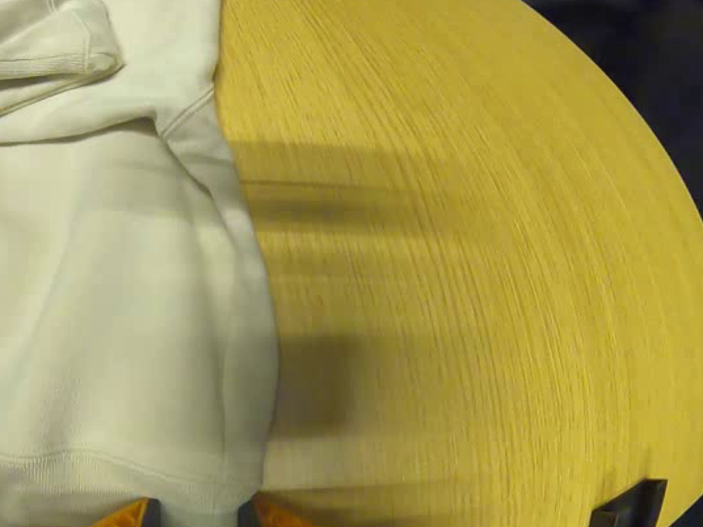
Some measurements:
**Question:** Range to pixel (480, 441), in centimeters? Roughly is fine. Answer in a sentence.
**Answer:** The depth of pixel (480, 441) is 15 centimeters.

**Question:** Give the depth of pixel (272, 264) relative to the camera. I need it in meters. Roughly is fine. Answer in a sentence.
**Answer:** Pixel (272, 264) has a depth from the camera of 0.16 meters.

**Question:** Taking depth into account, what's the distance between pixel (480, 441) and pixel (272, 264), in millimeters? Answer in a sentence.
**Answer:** The Euclidean distance from pixel (480, 441) to pixel (272, 264) measures 115 millimeters.

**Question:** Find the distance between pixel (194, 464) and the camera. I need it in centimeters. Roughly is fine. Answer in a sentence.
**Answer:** The distance from the camera to pixel (194, 464) is 11 centimeters.

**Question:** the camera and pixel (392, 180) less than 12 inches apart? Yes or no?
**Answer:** yes

